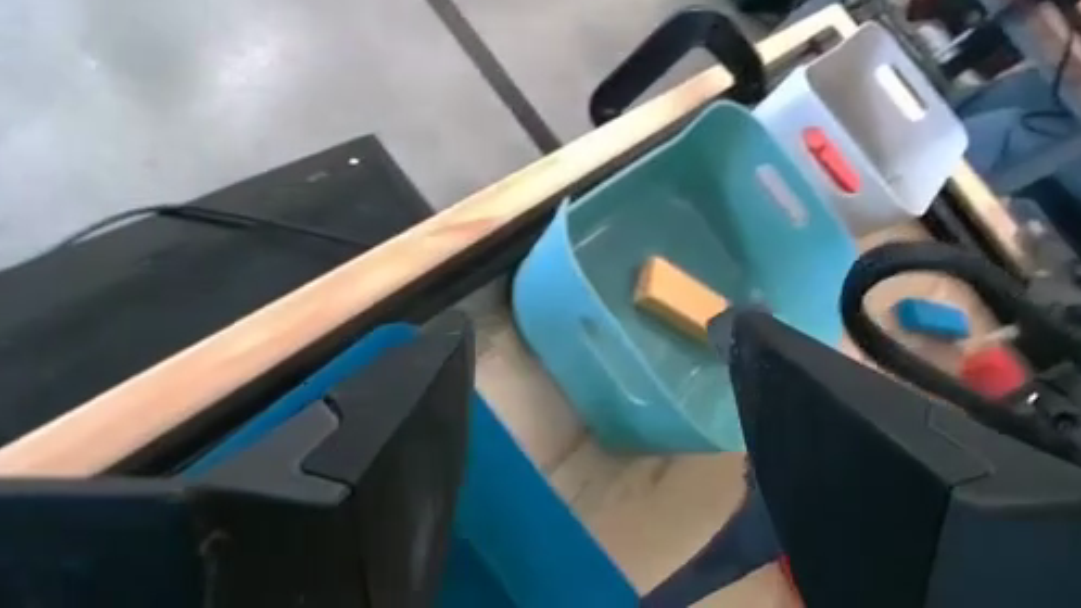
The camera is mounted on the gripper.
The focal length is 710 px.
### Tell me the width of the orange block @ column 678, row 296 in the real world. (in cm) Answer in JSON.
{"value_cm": 3.3}

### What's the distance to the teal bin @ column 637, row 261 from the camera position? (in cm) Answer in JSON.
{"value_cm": 43.4}

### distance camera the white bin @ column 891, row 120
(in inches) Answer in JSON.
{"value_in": 25.3}

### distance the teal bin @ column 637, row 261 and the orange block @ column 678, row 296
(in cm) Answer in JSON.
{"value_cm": 3.4}

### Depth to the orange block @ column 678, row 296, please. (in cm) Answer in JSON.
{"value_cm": 41.9}

